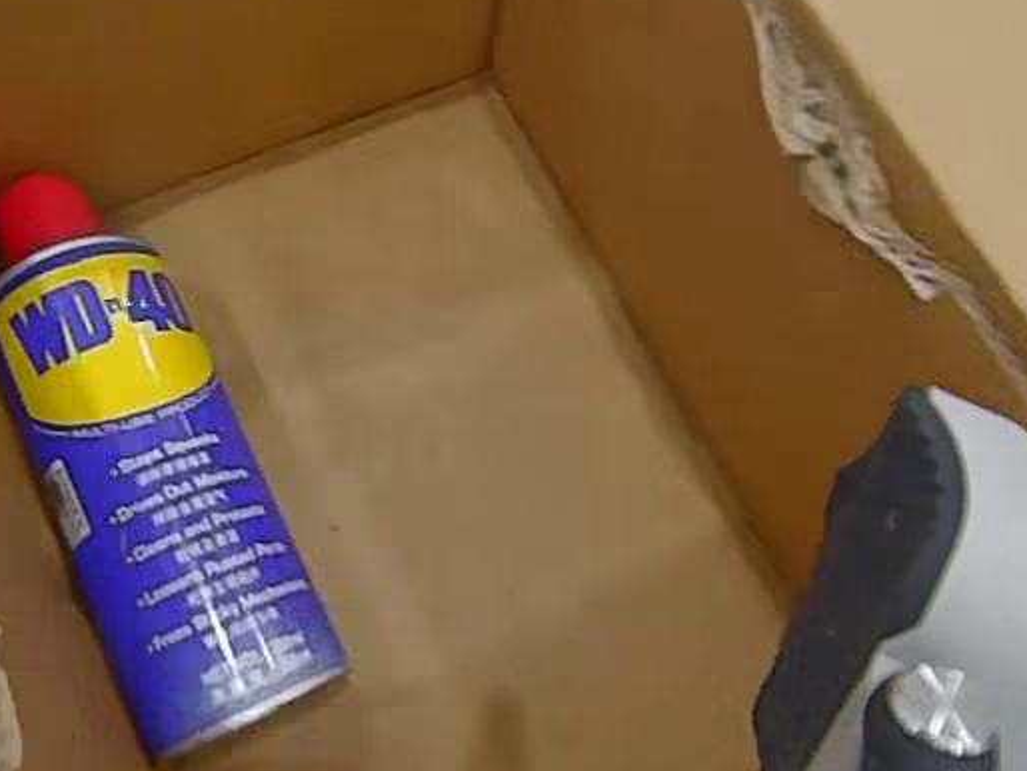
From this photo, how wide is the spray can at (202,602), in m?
Somewhere near 0.060 m.
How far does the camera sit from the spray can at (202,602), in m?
Roughly 0.268 m from the viewpoint.
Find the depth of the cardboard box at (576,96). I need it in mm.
Depth: 334 mm.
